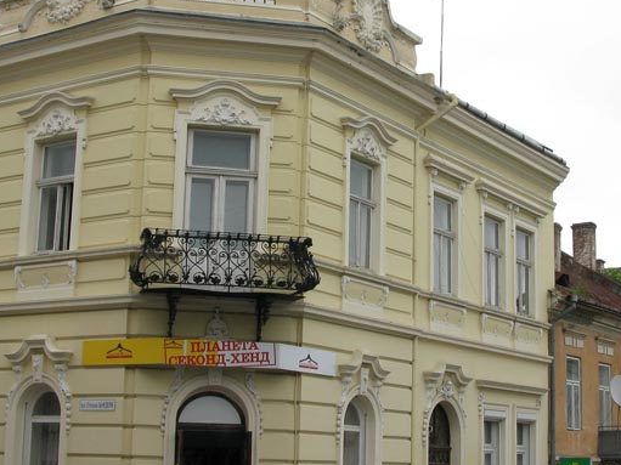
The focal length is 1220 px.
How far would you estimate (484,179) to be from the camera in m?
24.2

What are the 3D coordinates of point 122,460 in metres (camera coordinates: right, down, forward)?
(-2.62, 3.19, 17.37)

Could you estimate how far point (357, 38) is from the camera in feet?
65.4

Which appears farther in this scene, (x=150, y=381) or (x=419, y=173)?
(x=419, y=173)

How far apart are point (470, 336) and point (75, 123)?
8666 mm

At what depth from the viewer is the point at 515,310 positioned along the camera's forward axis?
2528 cm

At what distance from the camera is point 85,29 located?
1870cm

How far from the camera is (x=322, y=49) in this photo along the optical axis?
18.5 m

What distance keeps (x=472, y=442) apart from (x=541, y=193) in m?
6.59

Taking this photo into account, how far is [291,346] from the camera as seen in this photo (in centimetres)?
1770

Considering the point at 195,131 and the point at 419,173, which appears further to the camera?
the point at 419,173

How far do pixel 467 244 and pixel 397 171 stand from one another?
324 centimetres

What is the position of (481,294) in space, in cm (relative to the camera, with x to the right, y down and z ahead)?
(339, 123, 2394)

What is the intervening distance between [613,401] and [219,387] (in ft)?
47.0

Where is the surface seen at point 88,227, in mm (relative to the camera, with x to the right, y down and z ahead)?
(-3305, -78, 18439)

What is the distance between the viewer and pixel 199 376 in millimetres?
17638

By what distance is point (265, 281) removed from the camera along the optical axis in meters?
17.3

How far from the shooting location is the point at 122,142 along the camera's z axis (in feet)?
60.1

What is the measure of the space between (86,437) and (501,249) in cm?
1054

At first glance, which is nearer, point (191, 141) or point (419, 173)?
point (191, 141)

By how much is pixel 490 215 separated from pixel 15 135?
9.77 metres
